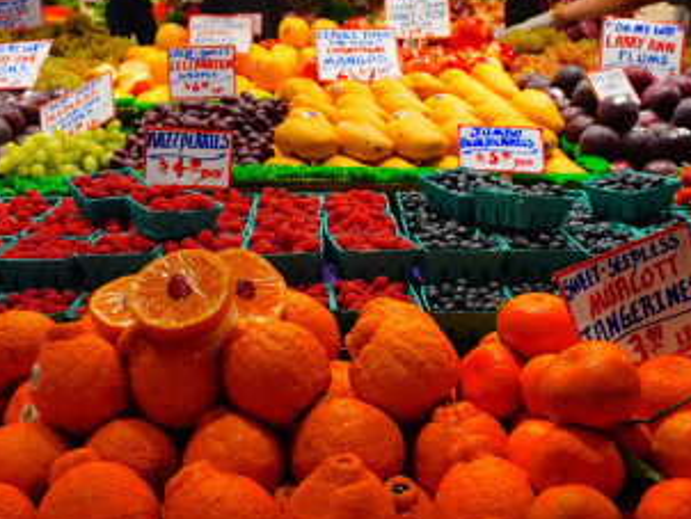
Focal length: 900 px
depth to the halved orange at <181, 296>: 678 millimetres
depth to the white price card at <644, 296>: 719 millimetres
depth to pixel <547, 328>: 711 millimetres
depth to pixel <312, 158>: 1458 millimetres
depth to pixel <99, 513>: 573 millimetres
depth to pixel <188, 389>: 664 millimetres
